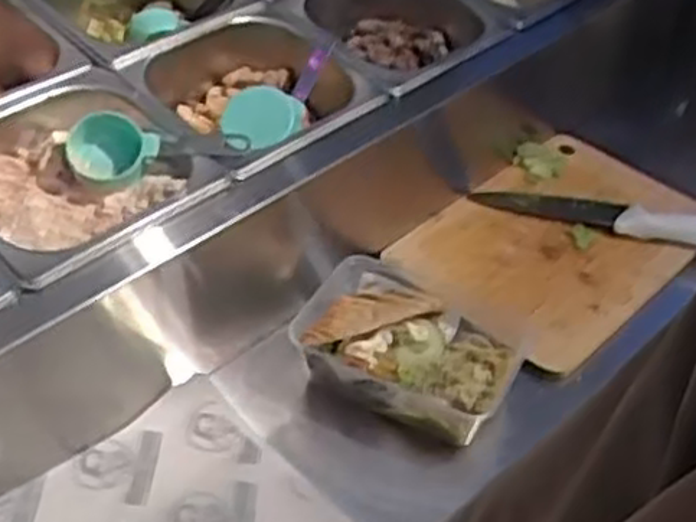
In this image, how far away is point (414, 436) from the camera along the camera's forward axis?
757 millimetres

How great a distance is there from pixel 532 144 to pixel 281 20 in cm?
29.4

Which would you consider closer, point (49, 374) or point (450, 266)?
point (49, 374)

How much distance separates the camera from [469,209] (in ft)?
3.102

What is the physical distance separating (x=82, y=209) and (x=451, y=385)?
0.304m

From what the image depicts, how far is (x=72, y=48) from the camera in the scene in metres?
0.800

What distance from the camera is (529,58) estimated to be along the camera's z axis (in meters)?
0.934

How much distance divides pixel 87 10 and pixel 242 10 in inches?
6.25

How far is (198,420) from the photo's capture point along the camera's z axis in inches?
29.16

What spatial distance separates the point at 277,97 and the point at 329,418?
0.894ft

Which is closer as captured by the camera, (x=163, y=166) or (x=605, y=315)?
(x=163, y=166)

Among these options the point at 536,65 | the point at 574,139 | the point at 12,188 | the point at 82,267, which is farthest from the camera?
the point at 574,139

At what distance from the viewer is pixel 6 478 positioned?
2.286ft

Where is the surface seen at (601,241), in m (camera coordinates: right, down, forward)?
(0.238, -0.018, 0.919)

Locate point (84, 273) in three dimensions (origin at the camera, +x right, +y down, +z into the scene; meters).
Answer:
(-0.175, 0.008, 0.656)

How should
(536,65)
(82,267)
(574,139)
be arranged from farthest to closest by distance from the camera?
(574,139) → (536,65) → (82,267)

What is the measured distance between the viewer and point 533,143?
3.340ft

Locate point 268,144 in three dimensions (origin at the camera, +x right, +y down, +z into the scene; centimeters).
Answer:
(-6.1, -9.0, 76.4)

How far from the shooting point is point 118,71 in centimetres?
79.3

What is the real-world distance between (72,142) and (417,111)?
0.287 meters

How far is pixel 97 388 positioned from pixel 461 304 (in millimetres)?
304

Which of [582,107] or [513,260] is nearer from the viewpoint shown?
[513,260]

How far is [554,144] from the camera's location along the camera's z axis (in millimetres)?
1032
